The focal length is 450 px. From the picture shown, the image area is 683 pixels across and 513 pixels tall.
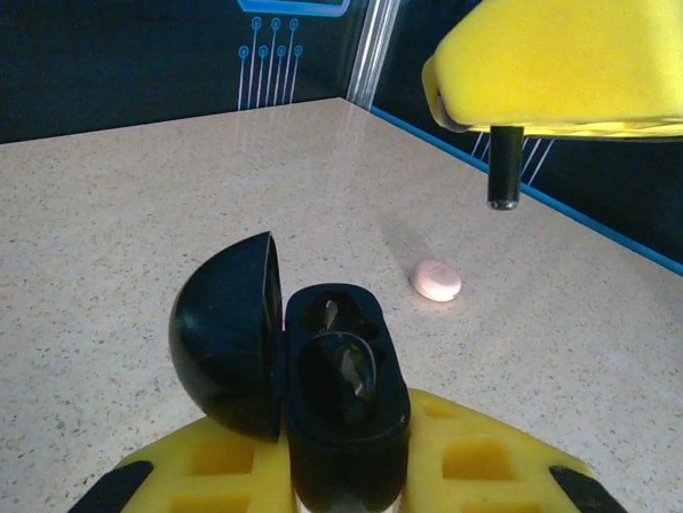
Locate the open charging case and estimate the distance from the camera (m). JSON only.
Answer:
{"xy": [347, 412], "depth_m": 0.064}

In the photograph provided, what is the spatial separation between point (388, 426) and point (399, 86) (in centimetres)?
84.1

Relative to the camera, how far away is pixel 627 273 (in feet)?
1.82

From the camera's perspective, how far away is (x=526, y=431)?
32.7cm

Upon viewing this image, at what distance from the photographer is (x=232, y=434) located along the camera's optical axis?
0.227ft

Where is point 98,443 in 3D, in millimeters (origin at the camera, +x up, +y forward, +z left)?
(-106, 253, 138)

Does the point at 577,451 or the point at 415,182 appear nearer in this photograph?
the point at 577,451

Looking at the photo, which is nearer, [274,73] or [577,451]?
[577,451]

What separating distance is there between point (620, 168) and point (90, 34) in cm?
70.4

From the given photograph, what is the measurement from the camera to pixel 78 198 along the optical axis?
1.386 feet

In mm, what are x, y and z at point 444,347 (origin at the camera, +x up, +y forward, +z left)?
(-77, 378, -87)

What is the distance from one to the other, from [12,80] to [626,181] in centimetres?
77.4

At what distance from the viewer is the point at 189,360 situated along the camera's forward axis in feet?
0.20

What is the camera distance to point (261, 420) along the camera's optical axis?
0.204ft

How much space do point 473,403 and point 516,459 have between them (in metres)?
0.30

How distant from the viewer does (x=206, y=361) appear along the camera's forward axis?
0.199ft

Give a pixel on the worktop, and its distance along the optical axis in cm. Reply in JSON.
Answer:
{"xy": [116, 208], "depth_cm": 42.5}

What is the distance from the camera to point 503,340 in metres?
0.40

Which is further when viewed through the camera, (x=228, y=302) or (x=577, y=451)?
(x=577, y=451)
